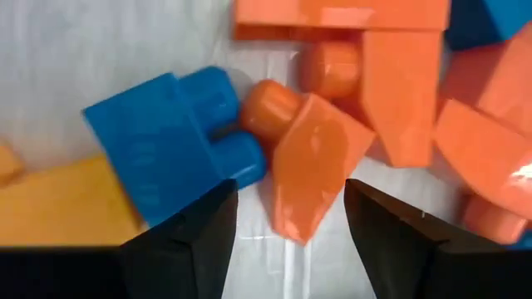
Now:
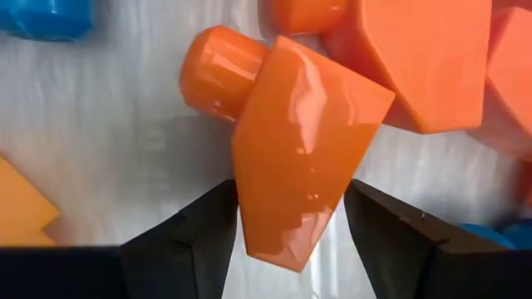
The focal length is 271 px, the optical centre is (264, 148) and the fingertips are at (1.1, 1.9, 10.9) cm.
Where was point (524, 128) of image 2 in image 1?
[456, 170]
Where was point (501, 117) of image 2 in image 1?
[445, 161]
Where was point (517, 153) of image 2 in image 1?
[456, 185]
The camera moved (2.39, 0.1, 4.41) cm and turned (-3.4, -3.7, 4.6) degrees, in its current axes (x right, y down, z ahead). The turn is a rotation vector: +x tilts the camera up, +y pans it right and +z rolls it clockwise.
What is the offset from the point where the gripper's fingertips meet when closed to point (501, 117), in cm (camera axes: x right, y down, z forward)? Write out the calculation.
In image 1: (445, 161)
Lens distortion: small
Without the rotation = (445, 161) rotated by (3.4, 3.7, -4.6) degrees = (471, 129)
Disparity in x = 471 - 501 = -30 px
Pixels from centre = 471 - 264 = 207 px
Depth = (focal length * move right - pixels from centre * move ahead) / disparity = (271 * 2.39 - 207 * 4.41) / (-30) = (647.69 - 912.87) / (-30) = -265.18 / (-30) = 8.8 cm
Right of the camera = (x - centre x) * depth / focal length = (501 - 264) * 8.8 / 271 = 7.7 cm
Down from the camera = (y - centre y) * depth / focal length = (117 - 148) * 8.8 / 271 = -1.0 cm
Offset = (right, down, depth) - fingertips = (7.7, -1.0, 8.8) - (1.1, 1.9, 10.9) = (6.6, -2.9, -2.1) cm
Is that point where the fingertips would close? no
